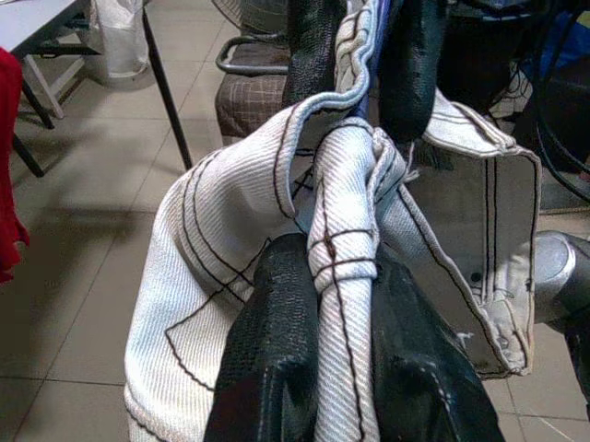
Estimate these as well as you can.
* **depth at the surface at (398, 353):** 2.2 inches
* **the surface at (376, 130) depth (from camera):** 3.3 inches
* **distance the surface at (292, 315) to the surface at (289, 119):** 1.6 inches
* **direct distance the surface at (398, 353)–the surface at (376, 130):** 1.9 inches
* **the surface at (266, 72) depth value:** 37.9 inches
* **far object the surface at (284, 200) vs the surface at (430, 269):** The surface at (430, 269)
